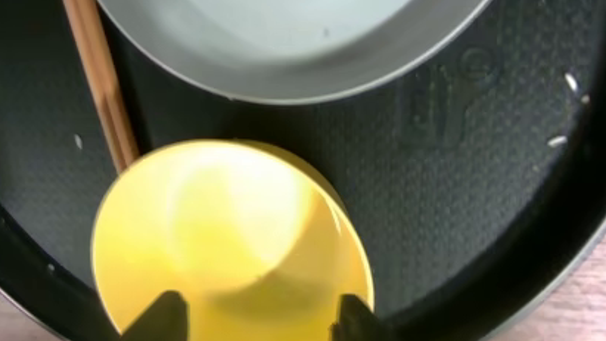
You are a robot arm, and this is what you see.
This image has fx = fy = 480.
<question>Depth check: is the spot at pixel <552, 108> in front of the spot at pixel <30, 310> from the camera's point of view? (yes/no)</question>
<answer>Yes.</answer>
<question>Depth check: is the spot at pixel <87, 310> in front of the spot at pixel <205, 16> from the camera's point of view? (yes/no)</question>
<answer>No.</answer>
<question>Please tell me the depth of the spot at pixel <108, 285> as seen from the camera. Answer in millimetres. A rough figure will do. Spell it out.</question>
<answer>Two hundred eleven millimetres.</answer>
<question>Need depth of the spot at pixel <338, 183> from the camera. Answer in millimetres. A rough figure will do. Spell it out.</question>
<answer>Two hundred twenty-four millimetres.</answer>
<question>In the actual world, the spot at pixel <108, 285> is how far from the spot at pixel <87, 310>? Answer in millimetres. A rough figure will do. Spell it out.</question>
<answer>Seventy-five millimetres.</answer>
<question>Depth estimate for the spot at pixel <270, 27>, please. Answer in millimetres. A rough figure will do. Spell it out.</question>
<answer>Two hundred four millimetres.</answer>
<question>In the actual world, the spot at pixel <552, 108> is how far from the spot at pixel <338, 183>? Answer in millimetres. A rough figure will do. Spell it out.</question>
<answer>Ninety-two millimetres.</answer>
